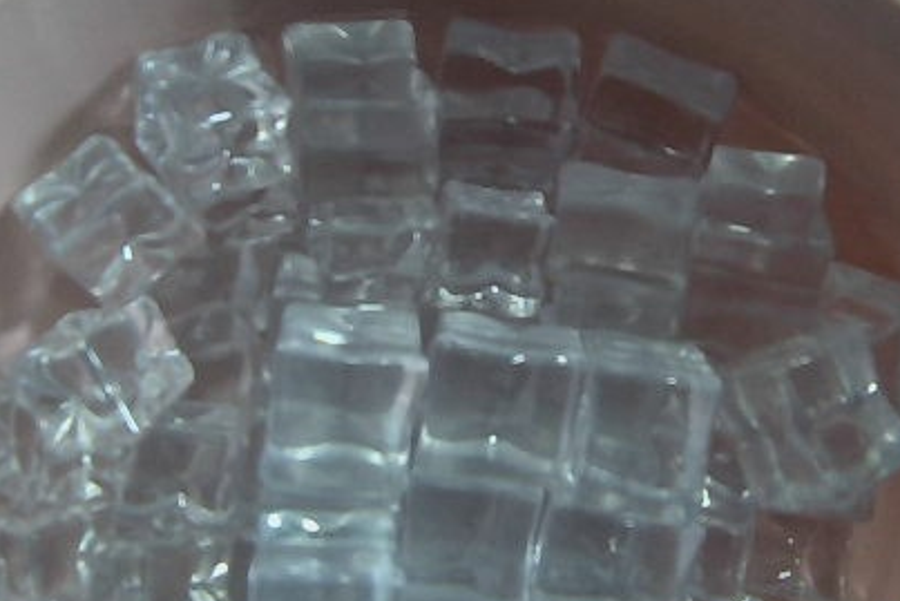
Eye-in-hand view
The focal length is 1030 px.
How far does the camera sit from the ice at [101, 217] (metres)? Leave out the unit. 0.162
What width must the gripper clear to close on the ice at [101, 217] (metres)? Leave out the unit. 0.023
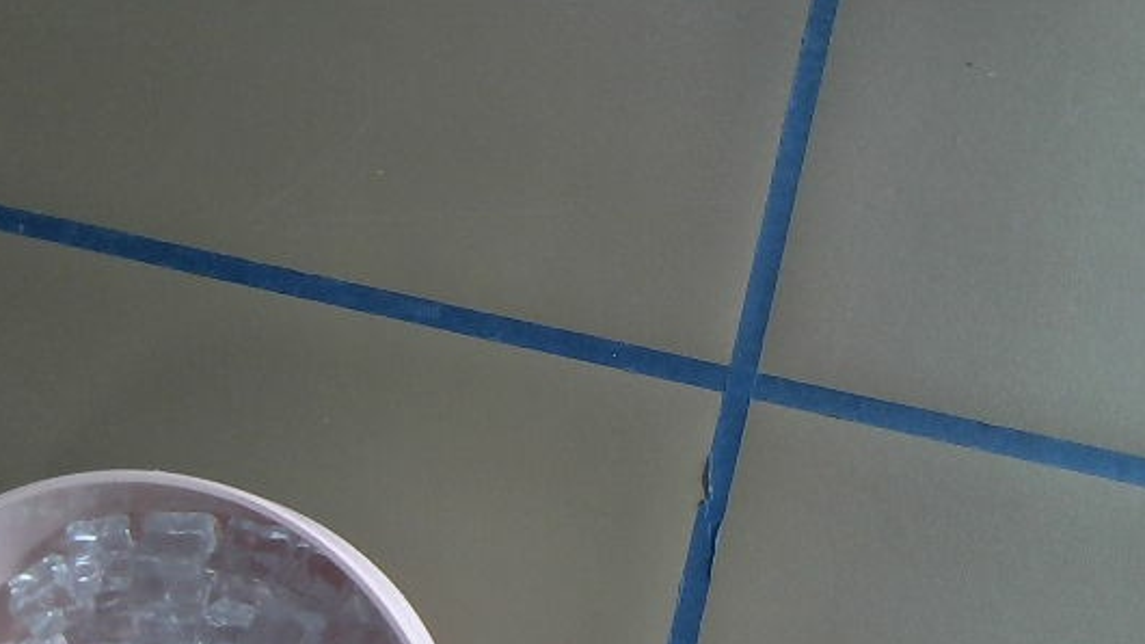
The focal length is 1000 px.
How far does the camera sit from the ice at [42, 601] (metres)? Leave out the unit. 0.327
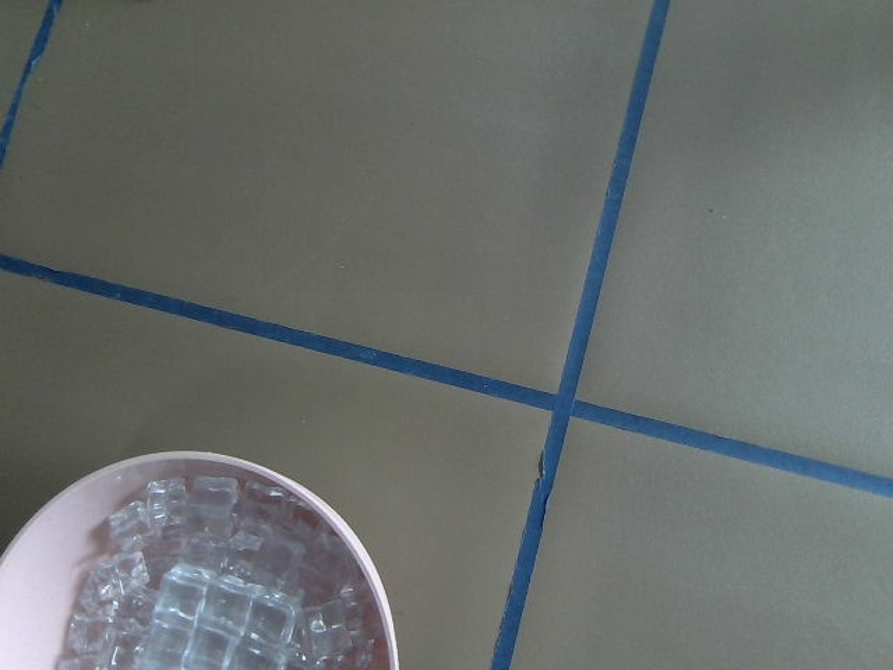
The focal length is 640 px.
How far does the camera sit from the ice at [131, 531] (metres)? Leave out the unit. 0.339
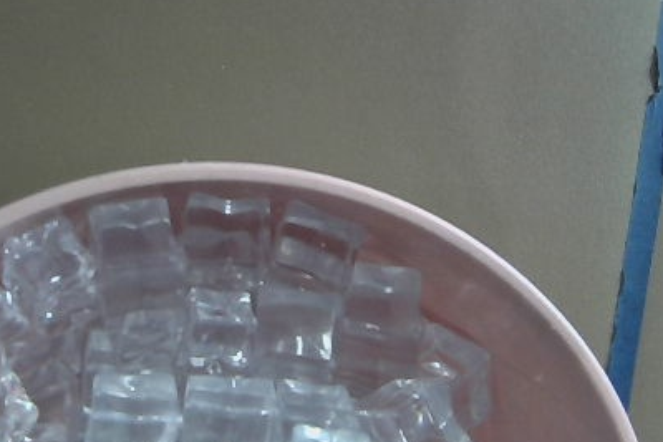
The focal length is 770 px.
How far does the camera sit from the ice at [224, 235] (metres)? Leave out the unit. 0.209
